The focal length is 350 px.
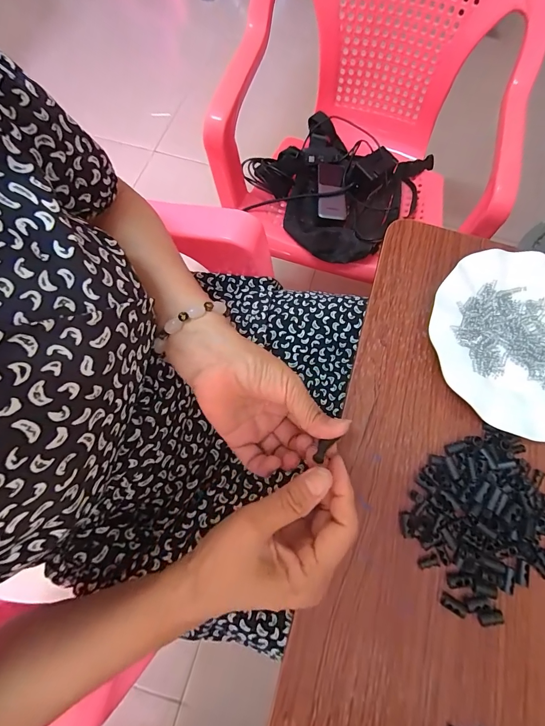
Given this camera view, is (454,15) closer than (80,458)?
No

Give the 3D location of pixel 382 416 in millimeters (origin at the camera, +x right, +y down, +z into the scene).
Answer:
(109, 47, 334)

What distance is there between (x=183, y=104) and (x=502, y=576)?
2.08m

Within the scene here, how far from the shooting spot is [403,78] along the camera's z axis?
21.65 inches

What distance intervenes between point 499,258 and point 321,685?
15.96 inches

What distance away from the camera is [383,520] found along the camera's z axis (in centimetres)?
31.5

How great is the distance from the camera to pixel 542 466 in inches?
12.28

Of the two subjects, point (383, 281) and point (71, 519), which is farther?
point (383, 281)

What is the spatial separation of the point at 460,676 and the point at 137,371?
0.34 m

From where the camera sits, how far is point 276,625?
416 mm

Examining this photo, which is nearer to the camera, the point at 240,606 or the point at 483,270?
the point at 240,606

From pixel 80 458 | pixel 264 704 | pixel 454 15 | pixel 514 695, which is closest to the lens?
pixel 80 458

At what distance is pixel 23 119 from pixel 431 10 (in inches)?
25.08

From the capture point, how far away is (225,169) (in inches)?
21.69

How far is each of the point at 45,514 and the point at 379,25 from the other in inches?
31.18

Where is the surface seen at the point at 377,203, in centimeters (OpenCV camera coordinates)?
(20.9, -32.0, 62.0)

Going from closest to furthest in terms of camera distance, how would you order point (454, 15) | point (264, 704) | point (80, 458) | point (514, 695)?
1. point (80, 458)
2. point (514, 695)
3. point (454, 15)
4. point (264, 704)

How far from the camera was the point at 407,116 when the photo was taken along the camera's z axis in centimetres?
60.1

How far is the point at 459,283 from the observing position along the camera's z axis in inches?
12.92

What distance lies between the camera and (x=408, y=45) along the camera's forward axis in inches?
20.01

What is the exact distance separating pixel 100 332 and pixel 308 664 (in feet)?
0.97

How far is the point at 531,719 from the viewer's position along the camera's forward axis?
0.28m

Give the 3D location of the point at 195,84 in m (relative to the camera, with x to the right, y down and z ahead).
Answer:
(-0.373, -1.377, 1.554)
